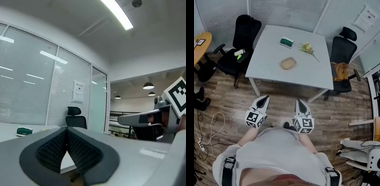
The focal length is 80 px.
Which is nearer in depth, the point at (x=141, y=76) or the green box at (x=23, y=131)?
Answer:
The green box at (x=23, y=131).
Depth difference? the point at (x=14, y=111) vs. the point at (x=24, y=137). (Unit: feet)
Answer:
2.5 feet.
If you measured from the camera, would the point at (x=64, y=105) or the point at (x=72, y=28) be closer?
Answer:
The point at (x=64, y=105).
